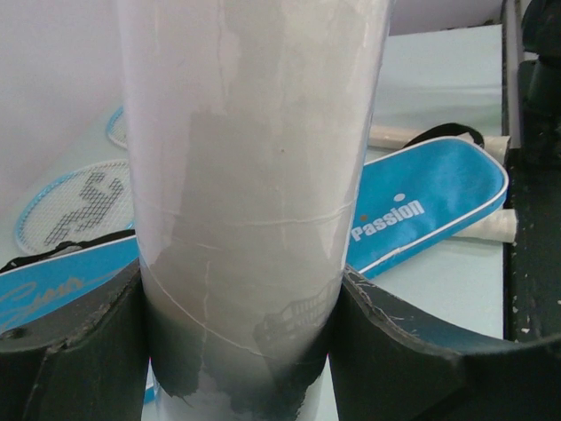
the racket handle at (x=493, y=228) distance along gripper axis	0.122 meters.
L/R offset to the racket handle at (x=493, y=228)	Right 0.221 meters.
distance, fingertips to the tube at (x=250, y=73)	0.093 meters.
